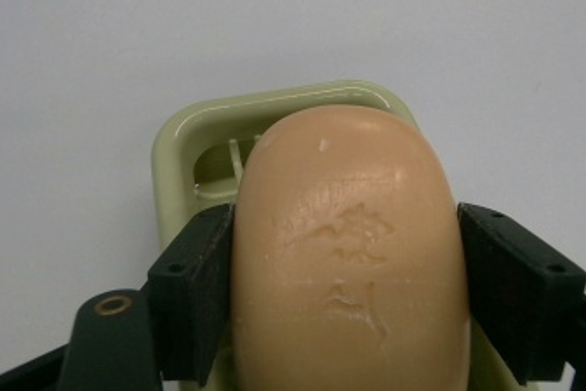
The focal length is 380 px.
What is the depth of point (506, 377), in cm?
8.2
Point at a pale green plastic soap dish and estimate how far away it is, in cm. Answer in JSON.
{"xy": [209, 134], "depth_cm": 12.0}
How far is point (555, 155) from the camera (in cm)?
16.1
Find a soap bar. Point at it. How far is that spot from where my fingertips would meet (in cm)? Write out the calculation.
Where the fingertips would meet: at (340, 230), depth: about 11.2 cm
Soap bar: at (350, 315), depth: about 7.3 cm
Forward = object depth - fingertip depth = 7.3 - 11.2 = -3.9 cm
Right of the fingertips: about -0.2 cm
Down from the fingertips: about 1.4 cm
Total distance = sqrt(forward^2 + right^2 + down^2) = sqrt((-3.9)^2 + (-0.2)^2 + 1.4^2) = 4.1 cm
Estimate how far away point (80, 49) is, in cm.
16.4
